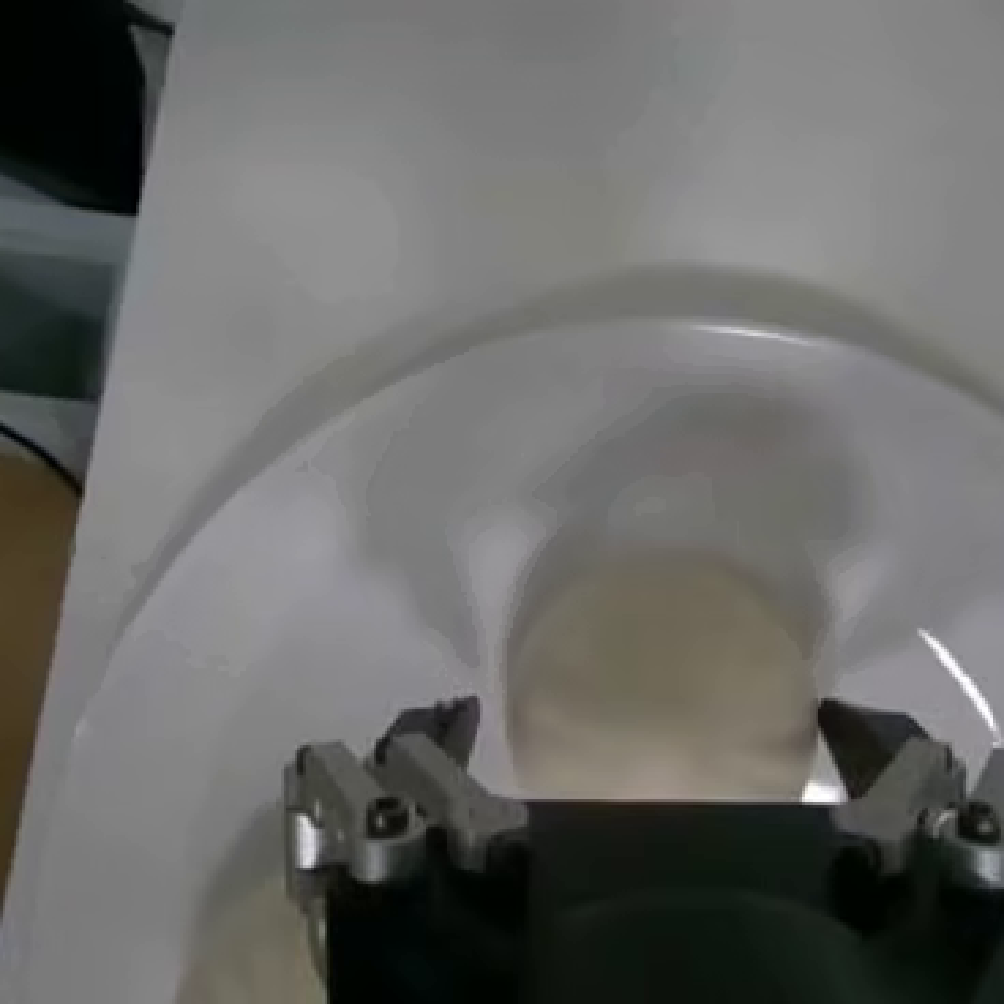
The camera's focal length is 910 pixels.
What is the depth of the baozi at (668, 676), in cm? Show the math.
Physical span ≈ 8.3 cm
Edges: (508, 676), (814, 676)
Span in the image = 814 − 508 = 306 px
Depth = focal length × physical span ÷ span in the image = 910 × 8.3 ÷ 306 = 24.7 cm
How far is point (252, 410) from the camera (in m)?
0.26
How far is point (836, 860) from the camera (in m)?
0.15
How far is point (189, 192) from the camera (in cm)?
26.6
